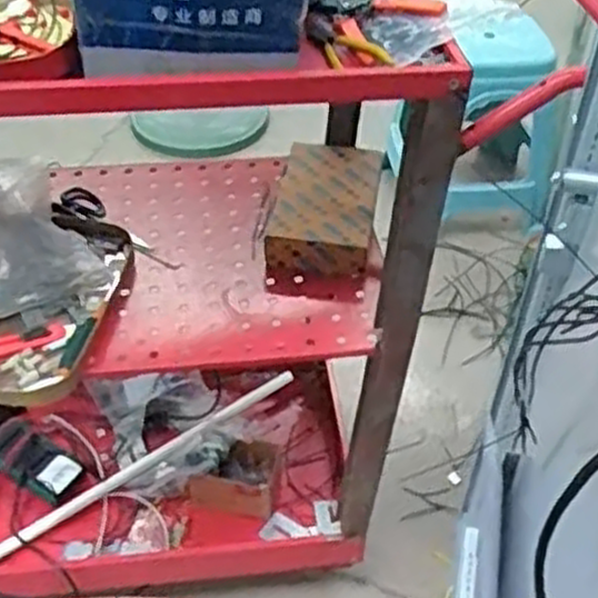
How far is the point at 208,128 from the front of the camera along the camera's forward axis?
2187 millimetres

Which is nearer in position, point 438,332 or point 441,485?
point 441,485

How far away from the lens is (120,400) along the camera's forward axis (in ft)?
4.76

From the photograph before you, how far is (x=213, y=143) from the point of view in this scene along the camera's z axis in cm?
225.2

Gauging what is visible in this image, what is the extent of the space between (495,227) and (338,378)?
0.70 metres

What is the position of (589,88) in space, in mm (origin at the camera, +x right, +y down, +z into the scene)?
(267, -193, 770)

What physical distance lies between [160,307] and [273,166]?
30.5 cm

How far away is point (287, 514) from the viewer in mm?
1415

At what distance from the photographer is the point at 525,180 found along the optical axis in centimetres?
202.6

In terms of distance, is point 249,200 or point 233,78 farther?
point 249,200

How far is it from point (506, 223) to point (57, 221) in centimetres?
130.0

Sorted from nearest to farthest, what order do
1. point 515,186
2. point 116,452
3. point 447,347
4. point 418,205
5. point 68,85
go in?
point 68,85 < point 418,205 < point 116,452 < point 447,347 < point 515,186

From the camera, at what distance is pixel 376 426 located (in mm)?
1130

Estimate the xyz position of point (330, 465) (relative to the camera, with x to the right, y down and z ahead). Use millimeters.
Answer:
(55, 287, 1508)

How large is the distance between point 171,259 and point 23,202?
7.92 inches

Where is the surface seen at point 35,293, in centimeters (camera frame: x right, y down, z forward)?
(-31.6, -0.6, 102.0)

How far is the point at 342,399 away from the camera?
1621mm

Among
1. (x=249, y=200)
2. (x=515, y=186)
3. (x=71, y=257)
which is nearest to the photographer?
(x=71, y=257)

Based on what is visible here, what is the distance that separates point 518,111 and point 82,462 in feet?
3.06

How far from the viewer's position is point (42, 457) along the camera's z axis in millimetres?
1396

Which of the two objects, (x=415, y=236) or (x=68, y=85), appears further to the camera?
(x=415, y=236)

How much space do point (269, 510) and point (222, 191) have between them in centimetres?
52.9

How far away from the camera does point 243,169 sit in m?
1.25
